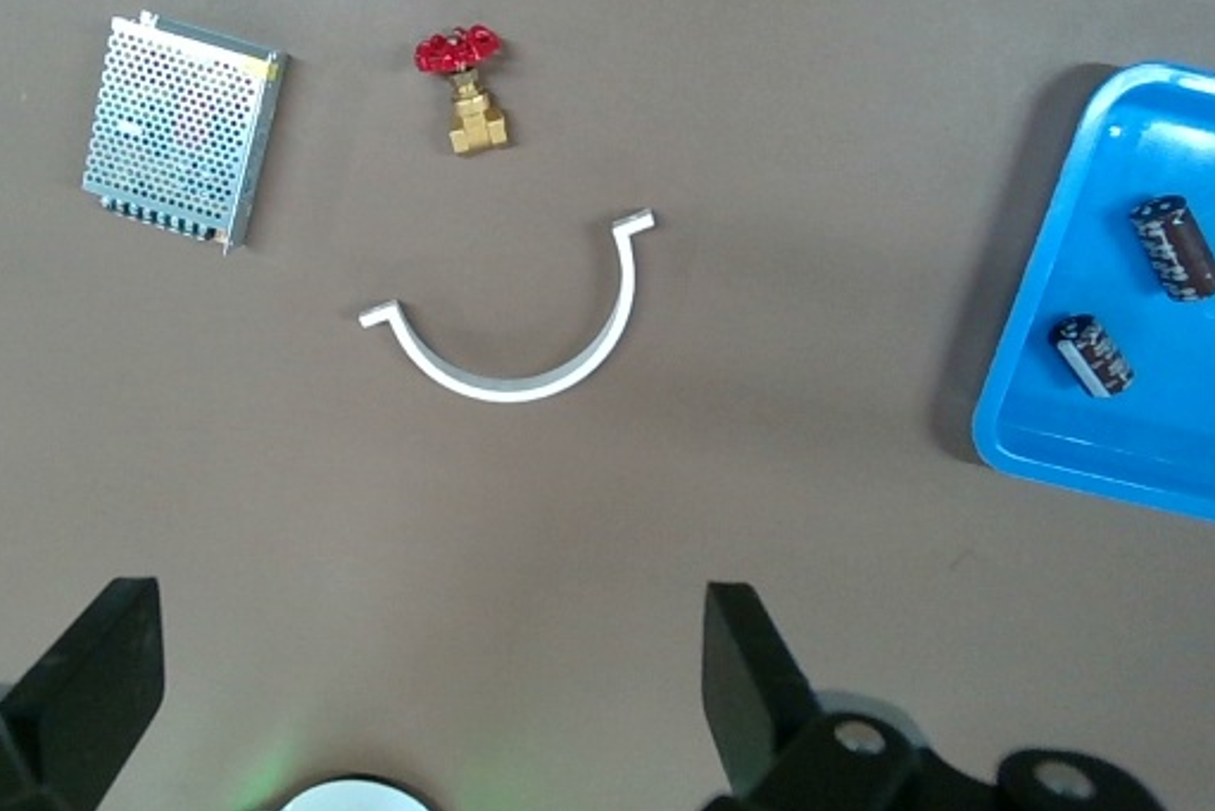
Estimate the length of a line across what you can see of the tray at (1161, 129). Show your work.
Actual size ≈ 25.9 cm
Opposite edges: (1108, 84), (1108, 495)
Size in pixels = 495 - 84 = 411 px
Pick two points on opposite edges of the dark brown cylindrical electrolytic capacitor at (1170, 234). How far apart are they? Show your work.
Actual size ≈ 6.7 cm
Opposite edges: (1153, 197), (1200, 299)
Size in pixels = √((1200 - 1153)² + (299 - 197)²) = 112 px
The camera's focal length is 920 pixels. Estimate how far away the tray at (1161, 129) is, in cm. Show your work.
Distance from the camera = focal length · actual size / size in pixels = 920 · 25.9 / 411 = 58.0 cm
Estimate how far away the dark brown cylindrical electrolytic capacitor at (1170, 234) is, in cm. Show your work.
Distance from the camera = focal length · actual size / size in pixels = 920 · 6.7 / 112 = 55.0 cm
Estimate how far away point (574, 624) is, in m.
0.662
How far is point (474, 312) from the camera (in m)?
0.617
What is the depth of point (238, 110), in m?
0.563
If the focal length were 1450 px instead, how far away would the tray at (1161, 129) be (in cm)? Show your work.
Distance from the camera = focal length · actual size / size in pixels = 1450 · 25.9 / 411 = 91.4 cm
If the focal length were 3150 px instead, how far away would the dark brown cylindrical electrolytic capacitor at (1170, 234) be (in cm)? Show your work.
Distance from the camera = focal length · actual size / size in pixels = 3150 · 6.7 / 112 = 188.4 cm
